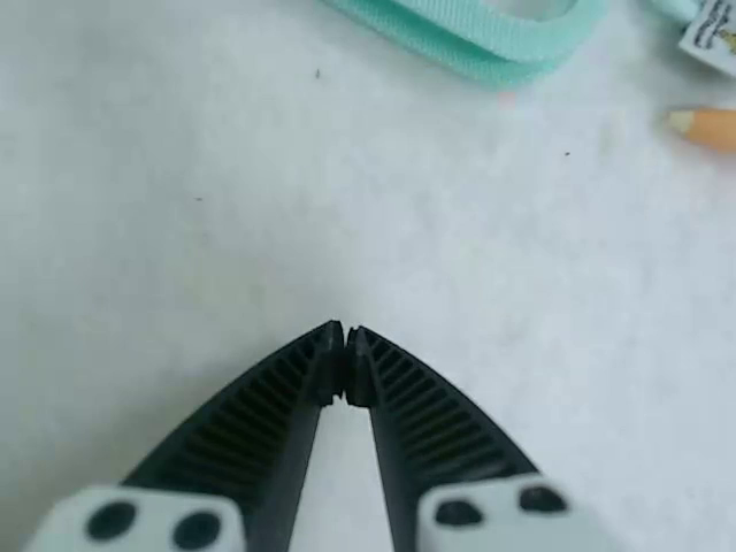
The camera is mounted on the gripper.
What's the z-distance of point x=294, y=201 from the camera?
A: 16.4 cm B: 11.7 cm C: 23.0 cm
A: 16.4 cm
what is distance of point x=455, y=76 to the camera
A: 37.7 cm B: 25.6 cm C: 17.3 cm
C: 17.3 cm
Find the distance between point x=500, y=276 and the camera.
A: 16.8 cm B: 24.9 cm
A: 16.8 cm
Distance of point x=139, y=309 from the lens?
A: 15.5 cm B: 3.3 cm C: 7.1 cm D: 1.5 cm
A: 15.5 cm
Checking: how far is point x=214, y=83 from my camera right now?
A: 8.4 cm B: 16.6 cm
B: 16.6 cm
